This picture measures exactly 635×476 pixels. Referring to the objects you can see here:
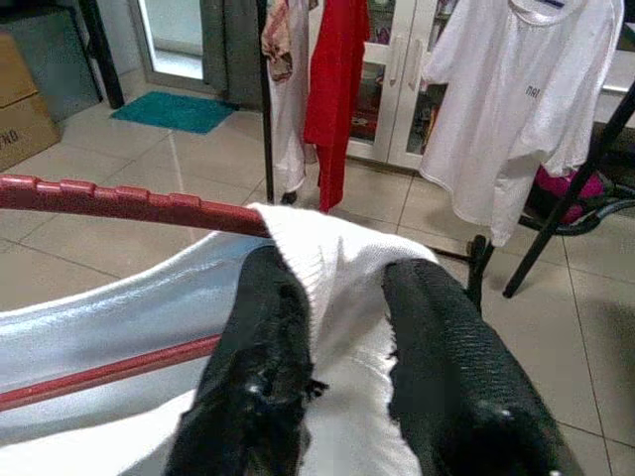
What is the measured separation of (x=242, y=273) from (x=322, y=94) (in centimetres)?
82.0

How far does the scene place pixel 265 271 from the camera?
74 mm

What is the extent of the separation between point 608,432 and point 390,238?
1080 mm

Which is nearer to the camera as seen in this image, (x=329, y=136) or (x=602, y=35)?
(x=602, y=35)

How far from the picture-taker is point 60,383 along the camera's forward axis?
0.385 ft

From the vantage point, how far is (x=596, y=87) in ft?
2.17

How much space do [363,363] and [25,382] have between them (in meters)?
0.10

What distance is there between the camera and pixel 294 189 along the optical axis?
1.06 meters

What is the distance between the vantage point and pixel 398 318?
0.251 ft

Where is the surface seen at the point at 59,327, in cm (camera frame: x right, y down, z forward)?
(-7.6, 2.8, 11.7)

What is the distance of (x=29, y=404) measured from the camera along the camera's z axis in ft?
0.40

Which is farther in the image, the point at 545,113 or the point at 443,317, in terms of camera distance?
the point at 545,113

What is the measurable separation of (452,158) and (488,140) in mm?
121

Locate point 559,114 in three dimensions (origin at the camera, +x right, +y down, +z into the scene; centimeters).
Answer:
(42.9, -21.1, 70.8)

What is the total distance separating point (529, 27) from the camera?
2.431 feet

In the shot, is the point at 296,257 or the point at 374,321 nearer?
the point at 296,257

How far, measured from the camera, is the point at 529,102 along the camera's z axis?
2.543 feet
